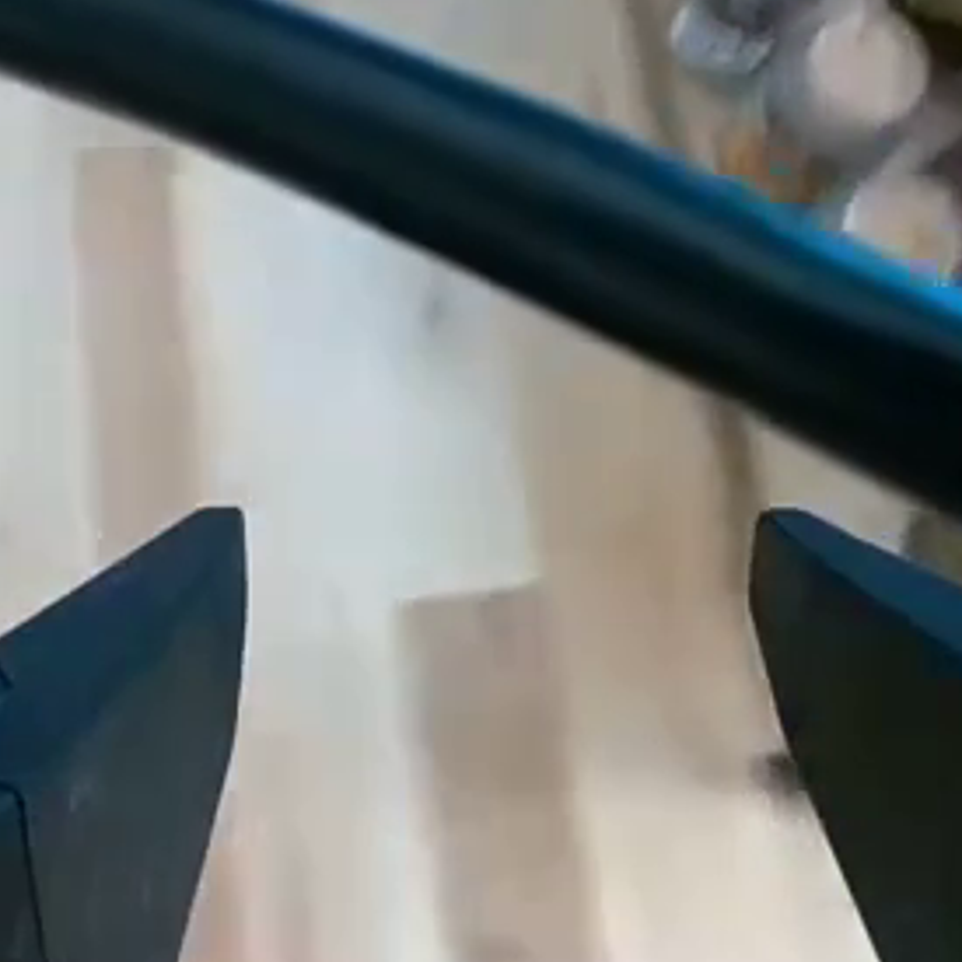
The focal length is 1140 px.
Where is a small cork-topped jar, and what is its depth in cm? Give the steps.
Location: (816, 127)
Endpoints: (767, 68), (892, 145)
Size in the image = sqrt((892 - 767)**2 + (145 - 68)**2) = 147 px
Physical size ~ 3.7 cm
Depth = focal length * physical size / size in the image = 1140 * 3.7 / 147 = 28.7 cm
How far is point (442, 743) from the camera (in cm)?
33.0
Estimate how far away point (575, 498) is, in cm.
35.1
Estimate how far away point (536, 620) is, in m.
0.340
